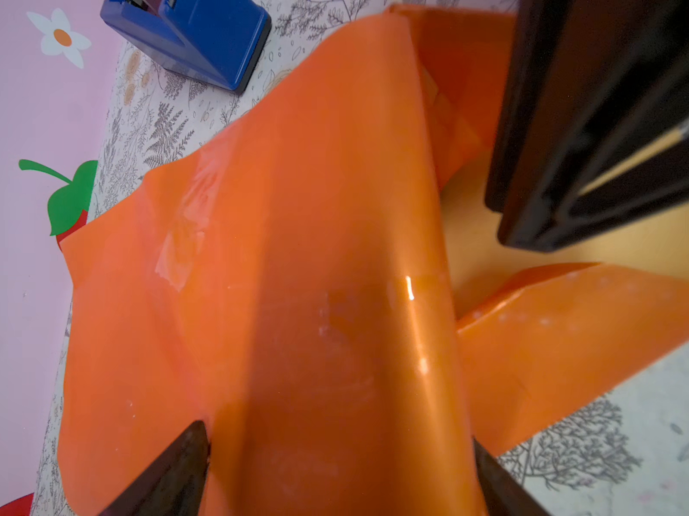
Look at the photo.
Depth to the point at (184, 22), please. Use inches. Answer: 7.6 inches or so.
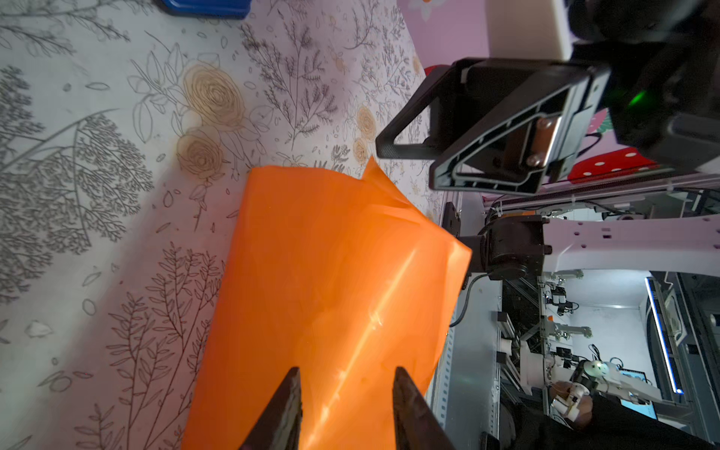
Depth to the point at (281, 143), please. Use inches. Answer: 8.0 inches or so.
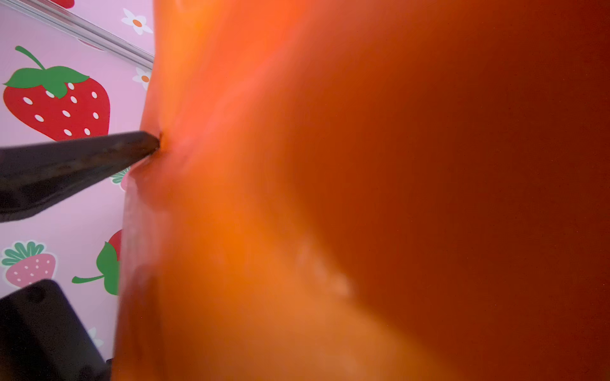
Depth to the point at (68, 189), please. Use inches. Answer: 3.0 inches or so.
